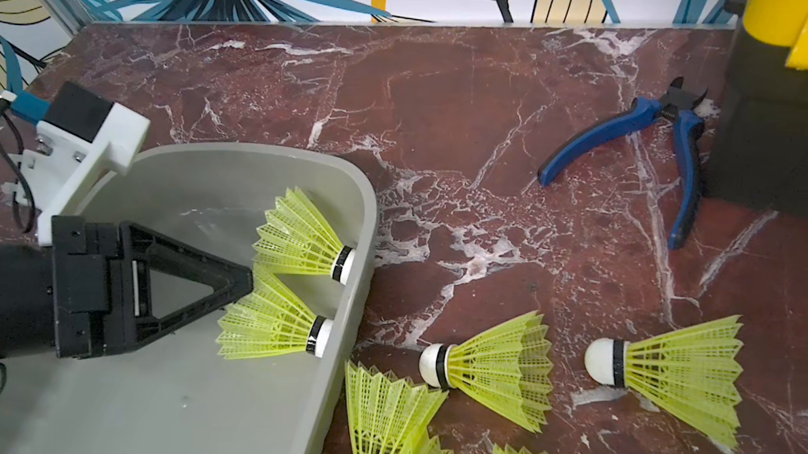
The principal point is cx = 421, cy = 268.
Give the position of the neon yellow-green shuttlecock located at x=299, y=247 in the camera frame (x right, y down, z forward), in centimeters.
(-8.5, -1.1, 33.0)
